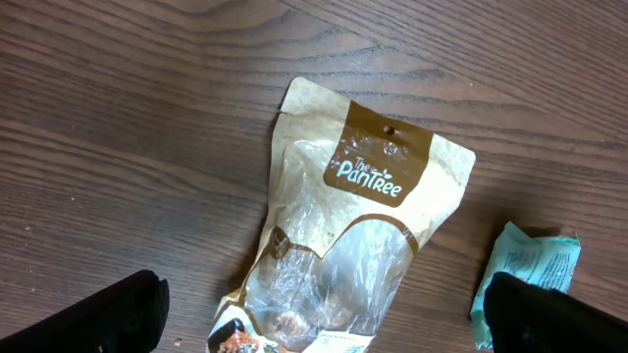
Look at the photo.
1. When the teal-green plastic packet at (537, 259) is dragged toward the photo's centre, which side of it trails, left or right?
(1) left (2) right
(2)
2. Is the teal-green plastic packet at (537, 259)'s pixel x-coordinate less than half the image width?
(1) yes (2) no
(2)
